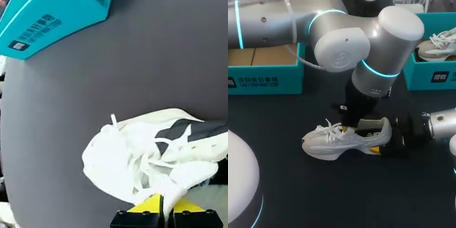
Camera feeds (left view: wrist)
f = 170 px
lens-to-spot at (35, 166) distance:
41.0 centimeters
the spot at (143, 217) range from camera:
7.9 centimeters
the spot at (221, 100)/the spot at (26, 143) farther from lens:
the spot at (26, 143)
